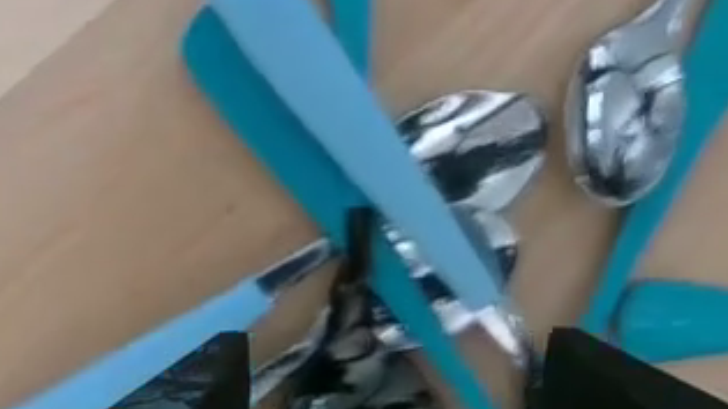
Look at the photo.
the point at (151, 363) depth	15.2 centimeters.
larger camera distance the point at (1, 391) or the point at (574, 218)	The point at (574, 218).
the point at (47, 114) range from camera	14.6 centimeters.
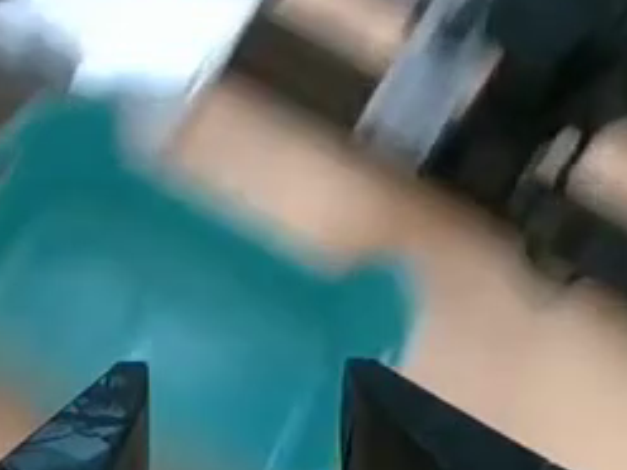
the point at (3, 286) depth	39.3 centimeters.
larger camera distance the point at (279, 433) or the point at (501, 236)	The point at (501, 236).
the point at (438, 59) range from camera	62.0 centimeters.
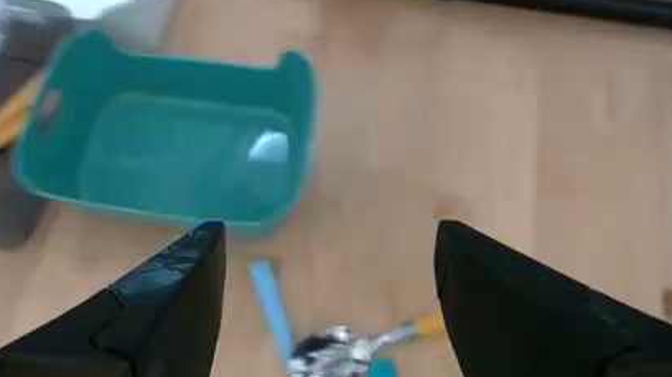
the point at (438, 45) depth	50.2 centimeters.
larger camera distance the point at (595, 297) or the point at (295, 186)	The point at (295, 186).
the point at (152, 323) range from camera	6.3 centimeters.
